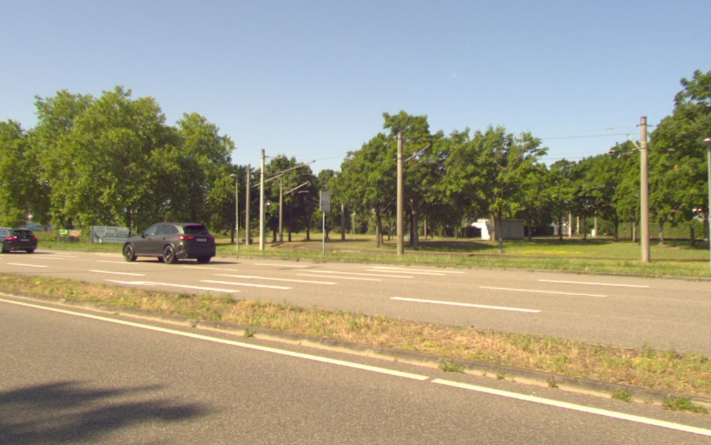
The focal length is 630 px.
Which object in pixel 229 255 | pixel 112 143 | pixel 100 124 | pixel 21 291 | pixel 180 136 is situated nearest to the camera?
pixel 21 291

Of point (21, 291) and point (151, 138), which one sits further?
point (151, 138)

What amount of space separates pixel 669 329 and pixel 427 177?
131 ft

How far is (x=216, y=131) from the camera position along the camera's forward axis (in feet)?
241

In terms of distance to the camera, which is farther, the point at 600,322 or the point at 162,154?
the point at 162,154

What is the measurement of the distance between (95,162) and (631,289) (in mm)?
49681

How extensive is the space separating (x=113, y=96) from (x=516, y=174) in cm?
3734

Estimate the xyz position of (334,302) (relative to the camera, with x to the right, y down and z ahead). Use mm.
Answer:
(-420, 1480, 12084)

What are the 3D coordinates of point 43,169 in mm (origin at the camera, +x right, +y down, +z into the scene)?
(-28638, -4670, 56327)

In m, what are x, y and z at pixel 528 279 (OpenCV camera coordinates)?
(5.33, 1.70, 19.79)

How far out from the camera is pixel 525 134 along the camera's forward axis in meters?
42.1

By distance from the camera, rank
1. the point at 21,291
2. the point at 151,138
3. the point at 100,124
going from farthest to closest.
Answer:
the point at 151,138, the point at 100,124, the point at 21,291

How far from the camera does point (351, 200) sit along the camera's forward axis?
49.8 meters

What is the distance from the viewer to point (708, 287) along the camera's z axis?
17.0m

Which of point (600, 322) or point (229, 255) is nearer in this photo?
point (600, 322)

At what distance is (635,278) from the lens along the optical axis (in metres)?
19.8

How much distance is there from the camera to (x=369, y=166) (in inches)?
1893

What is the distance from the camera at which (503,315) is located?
10.3m

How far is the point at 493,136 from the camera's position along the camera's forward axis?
43.3 m

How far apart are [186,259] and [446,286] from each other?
1172 centimetres

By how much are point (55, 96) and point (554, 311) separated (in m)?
69.8

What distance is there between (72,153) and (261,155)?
19.8m

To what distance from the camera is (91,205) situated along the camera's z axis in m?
56.1
